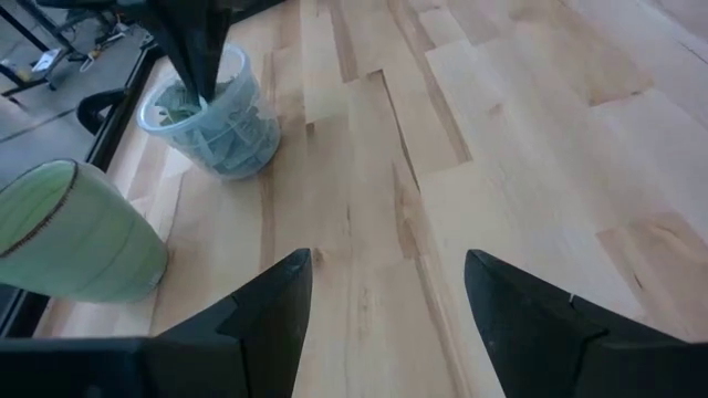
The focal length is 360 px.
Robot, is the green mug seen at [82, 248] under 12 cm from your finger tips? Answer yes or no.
no
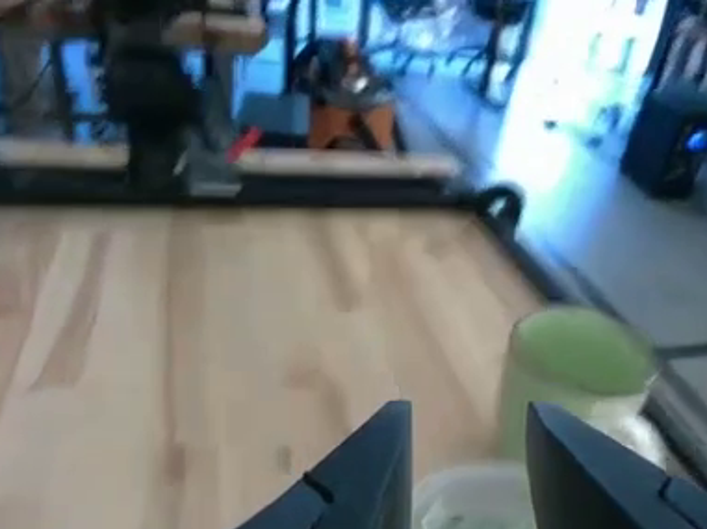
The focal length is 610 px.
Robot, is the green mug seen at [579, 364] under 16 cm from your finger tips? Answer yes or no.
no
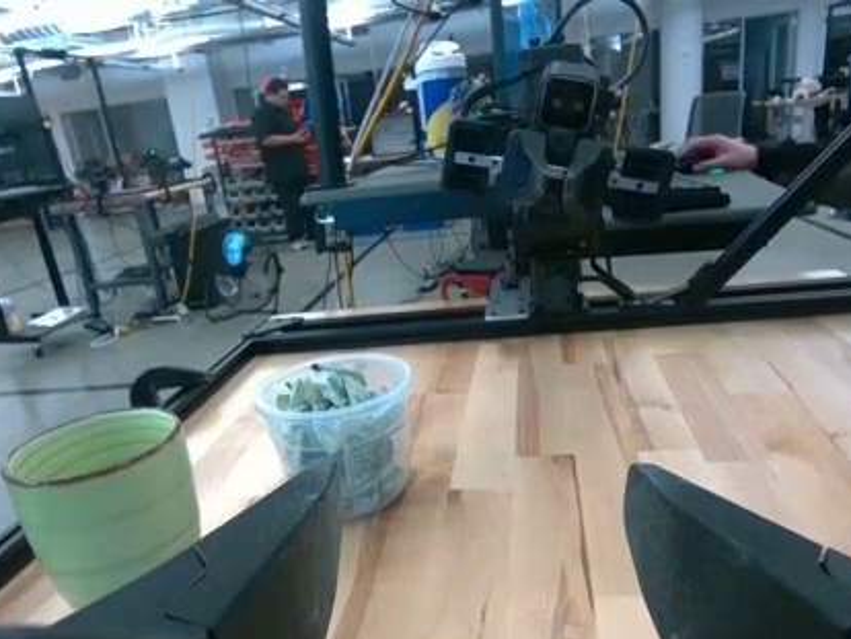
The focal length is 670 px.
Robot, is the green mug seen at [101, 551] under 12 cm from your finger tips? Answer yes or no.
no
